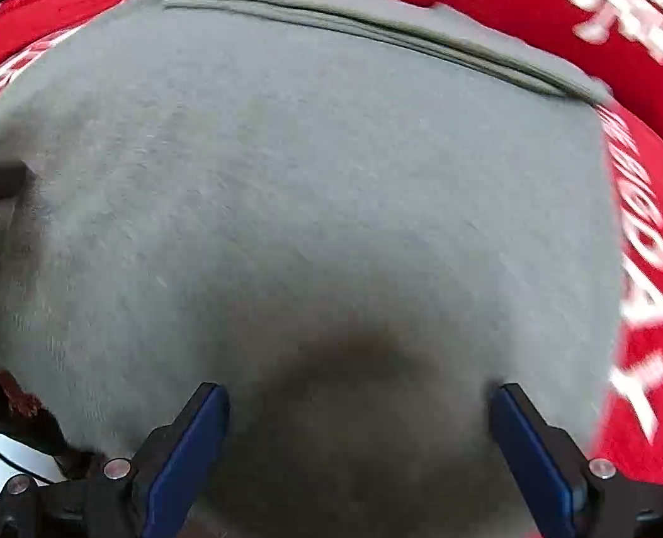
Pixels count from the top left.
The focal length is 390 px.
How much deeper does the spot at pixel <407, 184> sit in the image than the spot at pixel <174, 408>?
51 mm
What's the distance between the spot at pixel <114, 42> and the spot at pixel <269, 306>?
262 mm
Find the distance between the spot at pixel <332, 403> and the camera.
109 mm
The spot at pixel <269, 306> is how far from the camera?
124 mm
Ranking the spot at pixel <558, 435> and the spot at pixel <114, 42> by distance from the camera, which comes out farther?
the spot at pixel <114, 42>
Does the gap between the lens and the spot at pixel <435, 296> exceed 53 mm? (yes/no)
yes
How far does the spot at pixel <435, 296> sit from the spot at pixel <174, 408>?
93 mm
